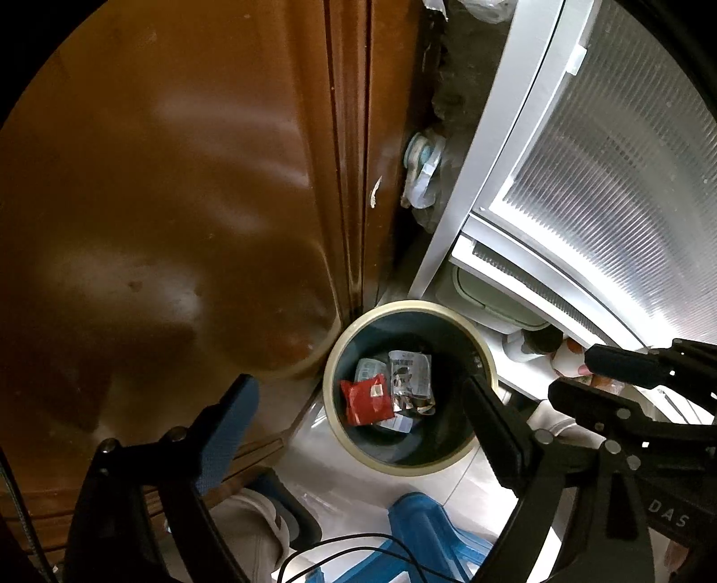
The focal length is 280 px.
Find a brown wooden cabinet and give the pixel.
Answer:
(179, 201)

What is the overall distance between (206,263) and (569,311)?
285 millimetres

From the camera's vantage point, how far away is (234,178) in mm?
77

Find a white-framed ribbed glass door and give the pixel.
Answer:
(605, 179)

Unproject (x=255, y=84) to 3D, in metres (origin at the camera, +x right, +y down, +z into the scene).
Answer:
(-0.030, -0.064, 0.058)

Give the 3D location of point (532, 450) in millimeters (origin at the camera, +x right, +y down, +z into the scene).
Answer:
(51, 42, 60)

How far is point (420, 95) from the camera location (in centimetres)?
15.5

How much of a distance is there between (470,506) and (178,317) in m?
0.680

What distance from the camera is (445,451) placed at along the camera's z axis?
340mm

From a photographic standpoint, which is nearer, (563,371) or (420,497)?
(563,371)

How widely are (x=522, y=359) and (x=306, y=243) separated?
47.0 cm

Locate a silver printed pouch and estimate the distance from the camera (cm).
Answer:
[410,380], 49.7 cm

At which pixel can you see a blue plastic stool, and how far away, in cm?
(430,533), 35.0 cm

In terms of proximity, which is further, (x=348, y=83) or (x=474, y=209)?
(x=474, y=209)

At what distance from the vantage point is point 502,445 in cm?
6.9

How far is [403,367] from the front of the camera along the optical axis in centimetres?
50.6

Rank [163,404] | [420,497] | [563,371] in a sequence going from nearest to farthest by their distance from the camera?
[163,404] < [563,371] < [420,497]

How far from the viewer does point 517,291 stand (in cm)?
21.5

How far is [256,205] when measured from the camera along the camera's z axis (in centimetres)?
9.6

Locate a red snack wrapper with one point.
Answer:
(369, 400)

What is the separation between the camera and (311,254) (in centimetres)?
16.4

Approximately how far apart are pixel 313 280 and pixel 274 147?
0.378 feet
